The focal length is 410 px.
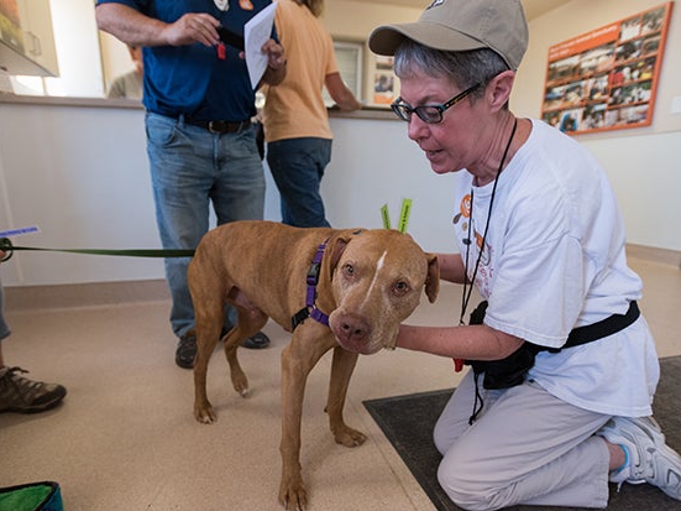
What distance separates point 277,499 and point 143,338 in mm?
1466

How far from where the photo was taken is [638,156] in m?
4.99

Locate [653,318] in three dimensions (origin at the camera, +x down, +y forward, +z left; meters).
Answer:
(0.44, 2.89, -2.14)

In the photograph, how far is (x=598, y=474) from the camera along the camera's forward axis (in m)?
1.22

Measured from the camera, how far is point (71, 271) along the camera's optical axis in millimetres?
2661

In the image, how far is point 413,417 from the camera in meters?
1.64

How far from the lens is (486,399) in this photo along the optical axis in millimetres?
1451

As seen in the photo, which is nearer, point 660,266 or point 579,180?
point 579,180

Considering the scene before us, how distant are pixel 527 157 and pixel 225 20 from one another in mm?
1559

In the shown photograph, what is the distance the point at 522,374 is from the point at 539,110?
6.83 metres

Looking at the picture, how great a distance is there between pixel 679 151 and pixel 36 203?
235 inches

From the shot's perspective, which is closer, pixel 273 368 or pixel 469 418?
pixel 469 418

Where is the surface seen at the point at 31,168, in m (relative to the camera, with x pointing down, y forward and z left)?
(-0.54, 2.49, 1.94)

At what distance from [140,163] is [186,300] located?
1114 mm

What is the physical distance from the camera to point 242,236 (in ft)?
5.02

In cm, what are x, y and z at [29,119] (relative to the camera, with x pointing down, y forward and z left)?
(-83, 243, 190)

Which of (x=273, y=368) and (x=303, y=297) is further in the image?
(x=273, y=368)

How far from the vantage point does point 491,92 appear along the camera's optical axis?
1048 millimetres

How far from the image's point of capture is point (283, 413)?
1.19 metres

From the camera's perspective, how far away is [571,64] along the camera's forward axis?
6188 mm

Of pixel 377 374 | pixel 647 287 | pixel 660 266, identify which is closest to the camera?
pixel 377 374

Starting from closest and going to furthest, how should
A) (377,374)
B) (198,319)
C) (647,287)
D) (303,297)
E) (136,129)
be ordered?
(303,297)
(198,319)
(377,374)
(136,129)
(647,287)

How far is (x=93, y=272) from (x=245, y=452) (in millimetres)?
1980
